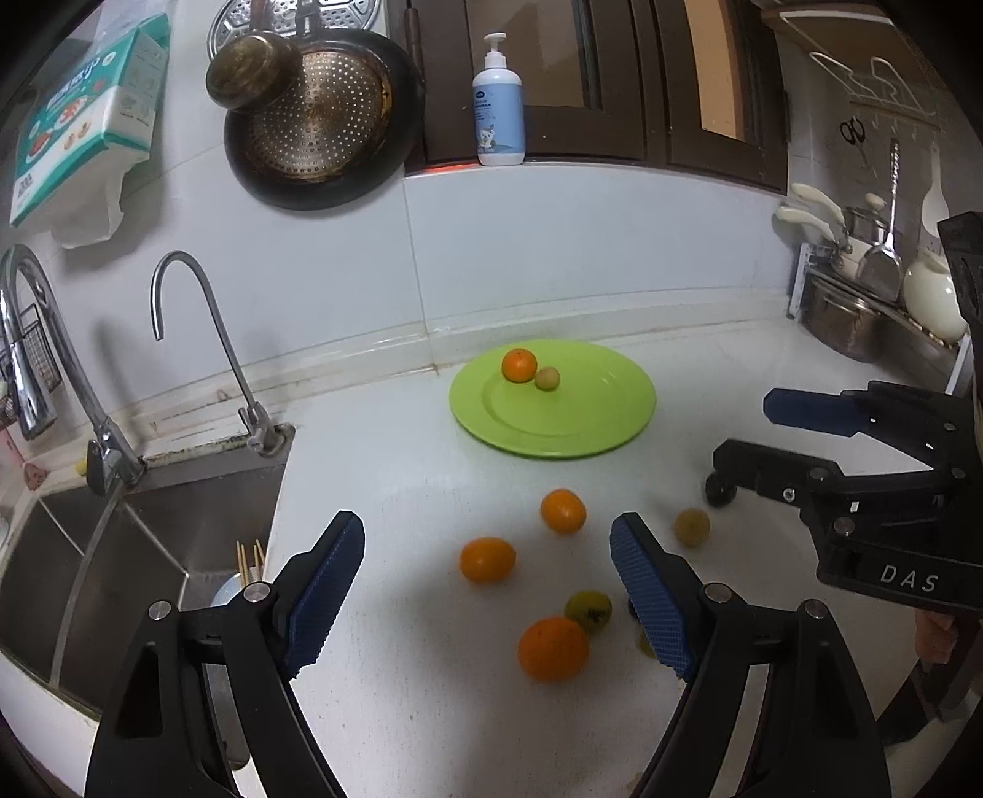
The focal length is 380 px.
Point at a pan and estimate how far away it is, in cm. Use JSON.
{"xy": [319, 123], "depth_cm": 26.4}
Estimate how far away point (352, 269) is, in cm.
40.7
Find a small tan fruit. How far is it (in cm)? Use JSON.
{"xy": [547, 379], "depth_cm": 40.5}
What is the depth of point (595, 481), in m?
0.310
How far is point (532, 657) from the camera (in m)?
0.170
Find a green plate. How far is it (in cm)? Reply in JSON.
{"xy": [590, 429], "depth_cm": 35.3}
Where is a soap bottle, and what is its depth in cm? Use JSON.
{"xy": [497, 104], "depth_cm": 32.8}
